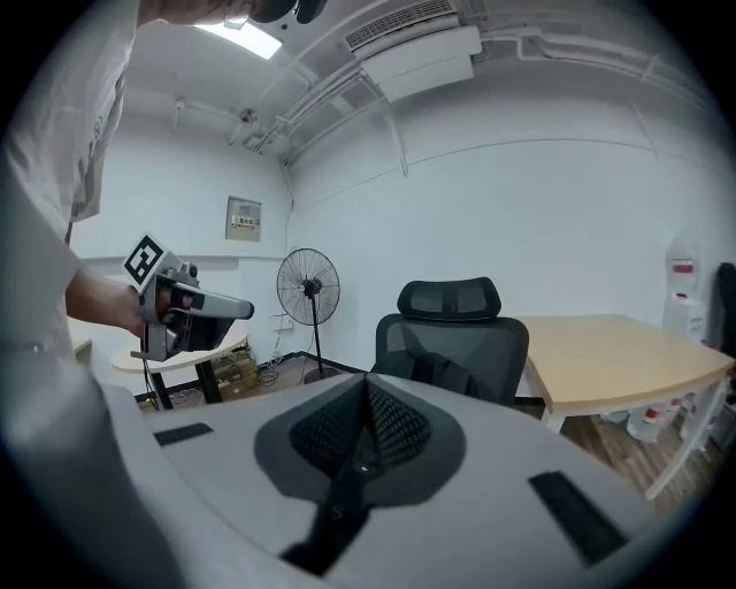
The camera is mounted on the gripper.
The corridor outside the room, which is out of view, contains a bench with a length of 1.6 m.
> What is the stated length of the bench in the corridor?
The stated length of the bench is 1.6 m.
> depth from camera for the spot @ (443, 372)
In m, please.
0.35 m.
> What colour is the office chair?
The office chair is black.
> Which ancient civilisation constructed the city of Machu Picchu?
The Inca civilisation
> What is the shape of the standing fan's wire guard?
The standing fan's wire guard is round.
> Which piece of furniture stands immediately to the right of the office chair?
A wooden-topped table
> Ranking the surface at (266, 353) and the surface at (289, 272) by distance from the camera, which comes out farther?
The surface at (266, 353) is further away.
